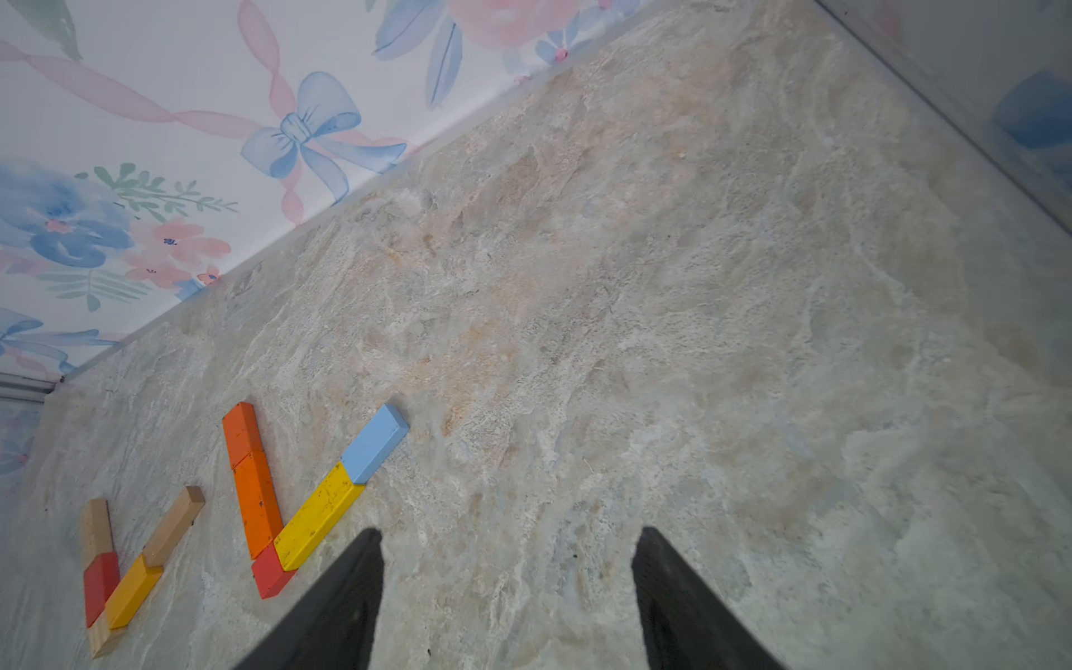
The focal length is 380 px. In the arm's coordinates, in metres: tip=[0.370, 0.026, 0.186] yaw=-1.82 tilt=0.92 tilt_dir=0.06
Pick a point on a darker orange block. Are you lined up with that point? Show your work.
Darker orange block: pixel (262, 520)
Going straight down, the gripper lands at: (614, 522)
Gap right in the picture: about -0.312 m
Gap up in the picture: about -0.004 m
Picture right, in the arm's axes = (cos(yaw), sin(yaw)) = (cos(-1.82), sin(-1.82)) = (-0.247, -0.969)
Picture up, in the arm's axes = (-sin(yaw), cos(yaw)) = (0.969, -0.247)
Move = gap right * picture right + gap up * picture up = -0.312 * (-0.247, -0.969) + (-0.004) * (0.969, -0.247) = (0.073, 0.303) m
Target = tip + move = (0.370, 0.026) + (0.073, 0.303) = (0.443, 0.329) m
Length of the move = sqrt(0.073^2 + 0.303^2) = 0.312 m
Lined up (within 0.02 m)? 0.312 >= 0.02, so no
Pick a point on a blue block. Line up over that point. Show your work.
Blue block: pixel (385, 431)
Going straight down, the gripper lands at: (614, 522)
Gap right in the picture: about -0.183 m
Gap up in the picture: about 0.063 m
Picture right, in the arm's axes = (cos(yaw), sin(yaw)) = (cos(-1.82), sin(-1.82)) = (-0.247, -0.969)
Picture up, in the arm's axes = (-sin(yaw), cos(yaw)) = (0.969, -0.247)
Move = gap right * picture right + gap up * picture up = -0.183 * (-0.247, -0.969) + 0.063 * (0.969, -0.247) = (0.106, 0.162) m
Target = tip + move = (0.370, 0.026) + (0.106, 0.162) = (0.476, 0.188) m
Length of the move = sqrt(0.106^2 + 0.162^2) = 0.194 m
Lined up to begin with (within 0.02 m)? 0.194 >= 0.02, so no
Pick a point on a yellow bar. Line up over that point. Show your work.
Yellow bar: pixel (336, 492)
Going straight down, the gripper lands at: (614, 522)
Gap right in the picture: about -0.228 m
Gap up in the picture: about 0.018 m
Picture right, in the arm's axes = (cos(yaw), sin(yaw)) = (cos(-1.82), sin(-1.82)) = (-0.247, -0.969)
Picture up, in the arm's axes = (-sin(yaw), cos(yaw)) = (0.969, -0.247)
Move = gap right * picture right + gap up * picture up = -0.228 * (-0.247, -0.969) + 0.018 * (0.969, -0.247) = (0.074, 0.216) m
Target = tip + move = (0.370, 0.026) + (0.074, 0.216) = (0.444, 0.242) m
Length of the move = sqrt(0.074^2 + 0.216^2) = 0.228 m
Lined up to begin with (within 0.02 m)? 0.228 >= 0.02, so no
